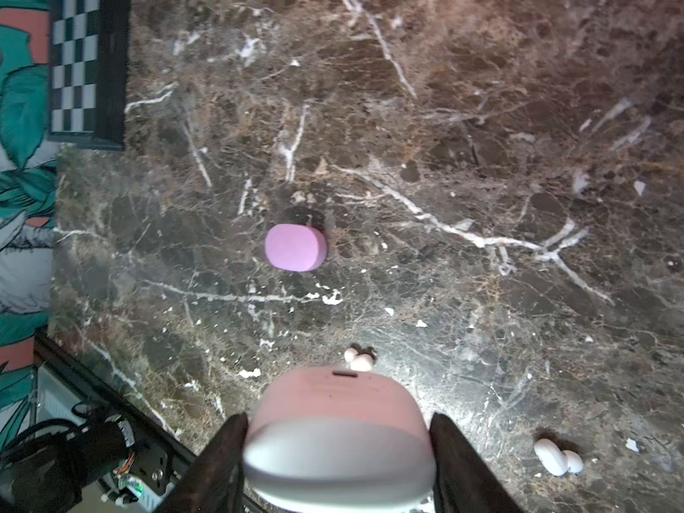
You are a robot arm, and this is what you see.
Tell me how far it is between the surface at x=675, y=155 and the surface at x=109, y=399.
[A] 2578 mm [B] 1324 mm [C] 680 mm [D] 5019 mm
C
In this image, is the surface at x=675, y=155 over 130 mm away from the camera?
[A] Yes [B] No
A
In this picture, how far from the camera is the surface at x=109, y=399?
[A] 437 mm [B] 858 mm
A
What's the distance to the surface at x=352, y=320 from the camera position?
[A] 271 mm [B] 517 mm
A
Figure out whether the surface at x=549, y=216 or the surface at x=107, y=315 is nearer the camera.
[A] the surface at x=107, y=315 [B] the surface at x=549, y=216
B
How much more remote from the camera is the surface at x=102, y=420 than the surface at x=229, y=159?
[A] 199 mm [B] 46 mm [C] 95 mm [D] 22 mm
C
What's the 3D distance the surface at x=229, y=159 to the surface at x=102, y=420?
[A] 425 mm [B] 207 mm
A
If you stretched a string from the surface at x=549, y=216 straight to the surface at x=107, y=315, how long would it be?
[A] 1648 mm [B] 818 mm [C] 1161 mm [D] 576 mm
D
